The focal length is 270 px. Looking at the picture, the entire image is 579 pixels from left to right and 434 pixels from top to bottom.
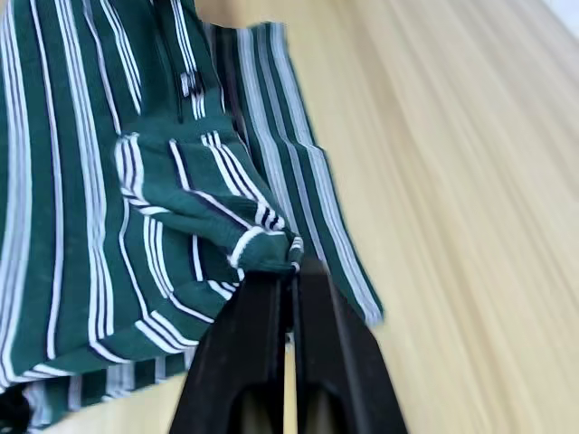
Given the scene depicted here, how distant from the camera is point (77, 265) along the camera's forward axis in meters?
0.157

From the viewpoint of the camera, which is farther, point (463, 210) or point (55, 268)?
point (463, 210)

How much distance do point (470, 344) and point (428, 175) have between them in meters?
0.150

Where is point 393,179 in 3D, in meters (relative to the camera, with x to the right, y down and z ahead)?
(0.094, -0.049, 0.249)

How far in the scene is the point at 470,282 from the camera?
0.719 feet

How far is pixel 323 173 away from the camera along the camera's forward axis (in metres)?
0.229

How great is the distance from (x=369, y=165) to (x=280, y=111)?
9.4cm

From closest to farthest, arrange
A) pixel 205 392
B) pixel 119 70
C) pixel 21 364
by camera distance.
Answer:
1. pixel 205 392
2. pixel 21 364
3. pixel 119 70

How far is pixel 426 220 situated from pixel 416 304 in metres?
0.077

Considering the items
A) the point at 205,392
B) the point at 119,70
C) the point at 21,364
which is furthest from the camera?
the point at 119,70

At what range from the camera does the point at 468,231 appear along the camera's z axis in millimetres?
241

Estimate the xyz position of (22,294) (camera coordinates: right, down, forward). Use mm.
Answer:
(-144, 32, 146)

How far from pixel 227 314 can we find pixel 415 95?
0.341 m

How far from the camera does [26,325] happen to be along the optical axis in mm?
140

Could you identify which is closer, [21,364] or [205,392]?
[205,392]

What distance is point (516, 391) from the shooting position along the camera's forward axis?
0.620ft

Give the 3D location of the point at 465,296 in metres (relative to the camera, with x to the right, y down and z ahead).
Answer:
(0.136, 0.048, 0.213)

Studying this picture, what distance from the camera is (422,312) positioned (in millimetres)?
200

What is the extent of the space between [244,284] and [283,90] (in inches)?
9.32

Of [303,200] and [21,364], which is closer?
[21,364]

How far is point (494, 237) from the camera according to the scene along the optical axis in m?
0.244

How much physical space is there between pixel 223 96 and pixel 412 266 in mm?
209

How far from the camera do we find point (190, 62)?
0.760ft
